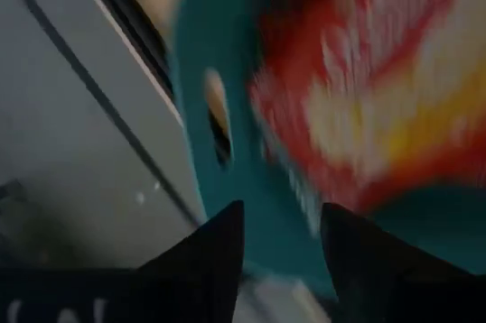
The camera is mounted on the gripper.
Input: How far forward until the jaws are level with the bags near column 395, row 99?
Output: 6.6 cm
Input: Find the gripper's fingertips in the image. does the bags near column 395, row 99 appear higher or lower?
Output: higher
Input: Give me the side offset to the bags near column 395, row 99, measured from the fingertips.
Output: 6.3 cm to the right
